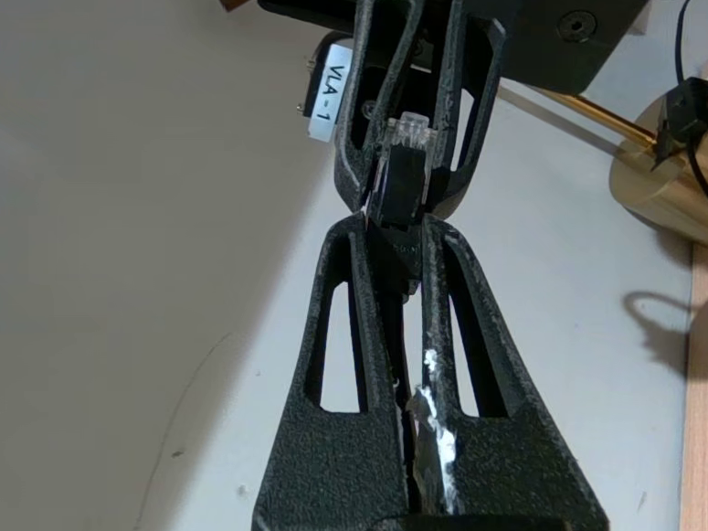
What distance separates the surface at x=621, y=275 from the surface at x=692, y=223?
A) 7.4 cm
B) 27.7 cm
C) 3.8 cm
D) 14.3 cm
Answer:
A
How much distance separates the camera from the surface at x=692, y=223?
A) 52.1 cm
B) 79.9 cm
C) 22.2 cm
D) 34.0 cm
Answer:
A
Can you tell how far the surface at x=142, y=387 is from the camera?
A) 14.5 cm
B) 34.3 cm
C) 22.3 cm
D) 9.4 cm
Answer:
B
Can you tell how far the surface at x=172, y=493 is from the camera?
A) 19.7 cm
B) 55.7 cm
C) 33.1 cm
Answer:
C
